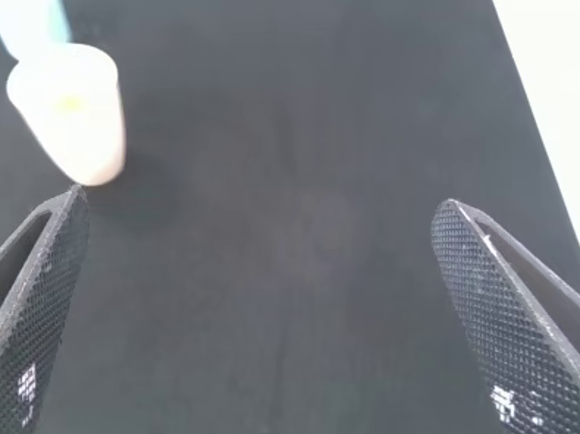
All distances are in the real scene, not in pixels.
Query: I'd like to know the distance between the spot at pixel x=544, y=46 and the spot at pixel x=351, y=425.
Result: Approximately 49 centimetres.
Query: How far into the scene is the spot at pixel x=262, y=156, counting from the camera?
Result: Approximately 45 centimetres.
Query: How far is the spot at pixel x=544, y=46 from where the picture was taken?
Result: Approximately 58 centimetres.
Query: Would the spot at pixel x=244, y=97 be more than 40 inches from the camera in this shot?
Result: No.
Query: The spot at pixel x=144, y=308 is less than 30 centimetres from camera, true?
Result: No.
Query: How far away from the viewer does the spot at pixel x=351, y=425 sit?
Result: Approximately 33 centimetres.
